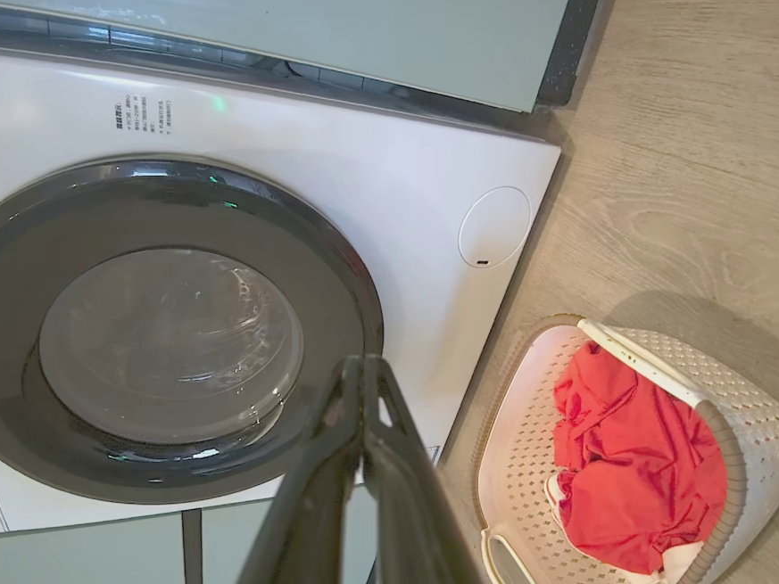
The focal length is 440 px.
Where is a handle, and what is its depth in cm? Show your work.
Position in the image: (639, 357)
Edge pixels: (582, 319), (704, 401)
Size in pixels = √((704 − 582)² + (401 − 319)²) = 147 px
Physical size ≈ 10.6 cm
Depth = focal length × physical size / size in pixels = 440 × 10.6 / 147 = 31.7 cm
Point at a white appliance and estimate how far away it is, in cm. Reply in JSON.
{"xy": [139, 237], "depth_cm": 42.2}
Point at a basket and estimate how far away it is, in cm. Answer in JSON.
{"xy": [551, 580], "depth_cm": 45.6}
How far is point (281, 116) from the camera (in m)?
0.437
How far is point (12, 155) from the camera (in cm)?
38.5
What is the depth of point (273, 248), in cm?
46.5
